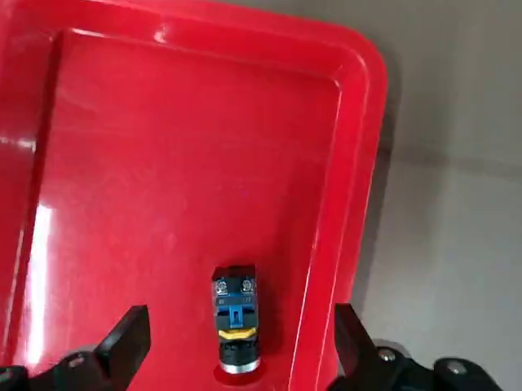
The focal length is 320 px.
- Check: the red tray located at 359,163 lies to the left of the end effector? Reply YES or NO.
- NO.
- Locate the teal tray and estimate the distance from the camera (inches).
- This photo doesn't show any teal tray.
